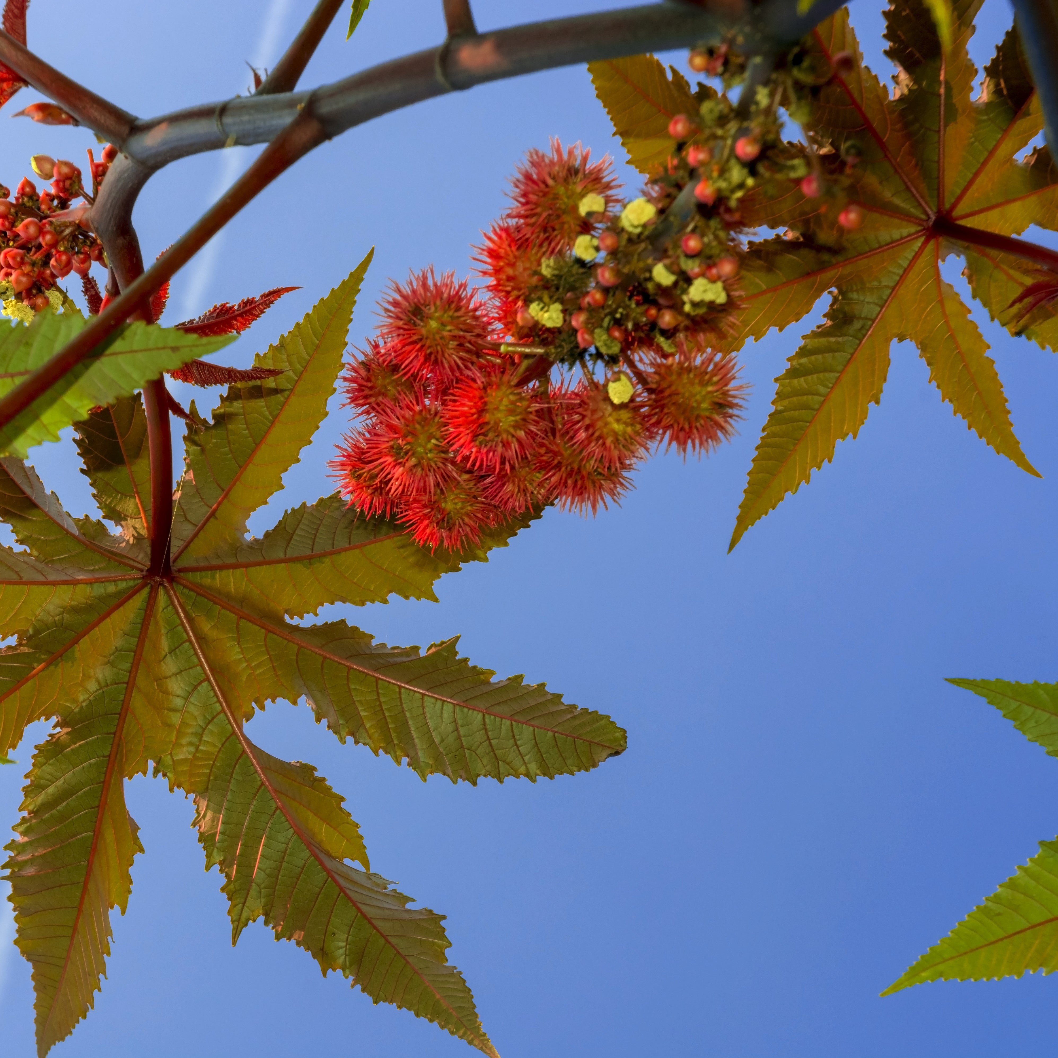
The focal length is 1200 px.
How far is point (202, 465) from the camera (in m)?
0.304
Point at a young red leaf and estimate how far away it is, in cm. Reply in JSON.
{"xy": [234, 314], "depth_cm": 29.0}
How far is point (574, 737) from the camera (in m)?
0.300
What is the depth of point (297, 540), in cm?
30.8
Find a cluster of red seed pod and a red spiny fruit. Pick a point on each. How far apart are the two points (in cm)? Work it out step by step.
Cluster of red seed pod: pixel (516, 377), depth ≈ 23.9 cm
Red spiny fruit: pixel (434, 327), depth ≈ 23.7 cm
Offset in the image plane ≈ 1.9 cm
Depth offset = 23.9 - 23.7 = 0.2 cm
Straight-line distance = √(offset in the image plane² + depth offset²) = √(1.9² + 0.2²) = 1.9 cm
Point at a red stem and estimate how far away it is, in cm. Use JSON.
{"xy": [160, 474], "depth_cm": 29.3}
